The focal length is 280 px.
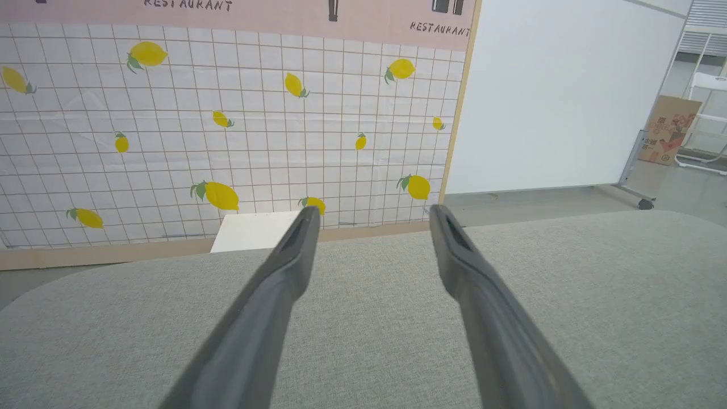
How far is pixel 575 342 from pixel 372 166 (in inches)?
26.69

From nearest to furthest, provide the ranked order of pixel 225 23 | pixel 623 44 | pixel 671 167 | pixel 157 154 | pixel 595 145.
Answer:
pixel 225 23
pixel 157 154
pixel 623 44
pixel 595 145
pixel 671 167

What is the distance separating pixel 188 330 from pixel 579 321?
349 mm

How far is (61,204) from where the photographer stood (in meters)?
0.692

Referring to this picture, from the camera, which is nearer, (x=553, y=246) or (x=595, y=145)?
(x=553, y=246)

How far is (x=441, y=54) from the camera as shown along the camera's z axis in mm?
762

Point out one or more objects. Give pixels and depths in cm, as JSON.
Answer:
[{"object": "lemon-patterned partition", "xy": [227, 113], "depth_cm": 69.7}]

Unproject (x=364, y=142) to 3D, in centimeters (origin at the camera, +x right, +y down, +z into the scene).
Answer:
(0.7, -14.9, 81.7)

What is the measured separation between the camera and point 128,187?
0.714m

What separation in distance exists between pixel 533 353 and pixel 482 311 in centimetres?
1.8

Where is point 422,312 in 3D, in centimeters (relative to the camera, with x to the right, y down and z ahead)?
(5.5, 10.8, 25.4)

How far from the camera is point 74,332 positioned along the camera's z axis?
22.9 cm

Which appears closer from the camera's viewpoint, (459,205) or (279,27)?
(279,27)

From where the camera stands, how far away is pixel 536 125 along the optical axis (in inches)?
44.75

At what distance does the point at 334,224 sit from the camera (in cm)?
91.3

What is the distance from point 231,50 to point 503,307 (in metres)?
0.751

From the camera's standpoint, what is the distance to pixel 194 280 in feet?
0.964

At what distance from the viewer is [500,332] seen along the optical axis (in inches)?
2.99
